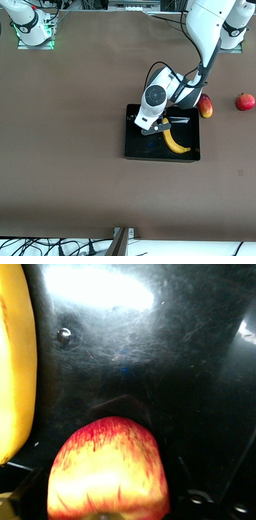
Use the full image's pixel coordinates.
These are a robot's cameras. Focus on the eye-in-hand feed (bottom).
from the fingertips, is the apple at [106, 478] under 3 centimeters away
No
